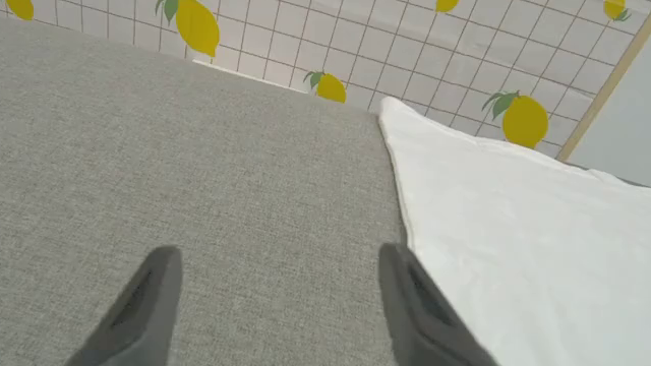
Looking through the camera, pixel column 268, row 139 is about 310 millimeters away.
Looking through the camera, pixel column 534, row 120 is about 909 millimeters away.
Looking through the camera, pixel column 500, row 108 is about 905 millimeters away.
Looking through the camera, pixel column 431, row 15 is about 834 millimeters away.
Looking through the camera, pixel column 210, row 169 is about 265 millimeters away.
